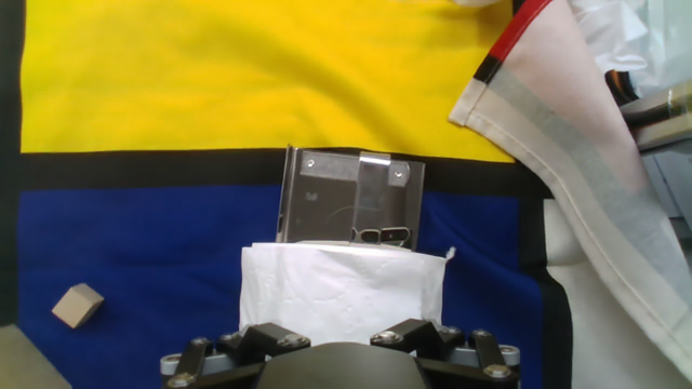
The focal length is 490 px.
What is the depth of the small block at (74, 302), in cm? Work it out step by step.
Physical size ≈ 2.1 cm
Opposite edges: (65, 294), (90, 315)
Size in pixels = sqrt((90 - 65)^2 + (315 - 294)^2) = 33 px
Distance from the camera = focal length * physical size / size in pixels = 490 * 2.1 / 33 = 31.2 cm
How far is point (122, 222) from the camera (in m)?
0.34
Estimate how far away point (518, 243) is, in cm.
36.4
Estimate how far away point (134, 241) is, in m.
0.34
